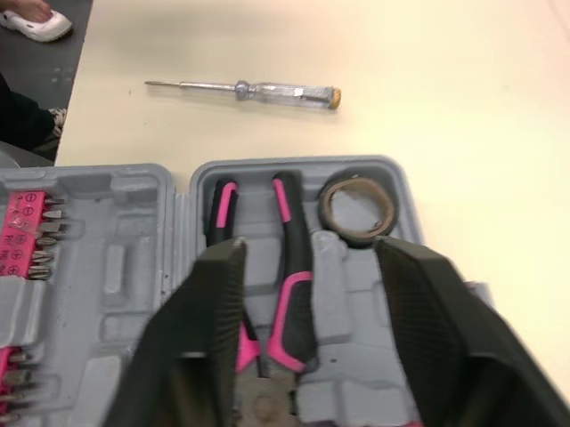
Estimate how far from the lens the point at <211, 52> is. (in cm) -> 25.5 cm.
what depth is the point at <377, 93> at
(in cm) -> 25.0 cm.
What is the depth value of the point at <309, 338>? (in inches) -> 6.3 in.
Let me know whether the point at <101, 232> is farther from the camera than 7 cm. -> Yes.
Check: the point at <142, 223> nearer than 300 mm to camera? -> Yes.
